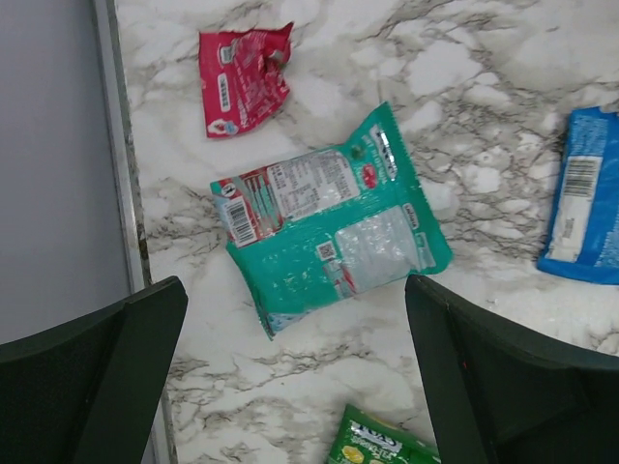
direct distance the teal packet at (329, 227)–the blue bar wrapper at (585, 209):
19.8 cm.
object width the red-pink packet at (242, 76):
6.9 cm.
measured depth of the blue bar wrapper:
28.8 cm.
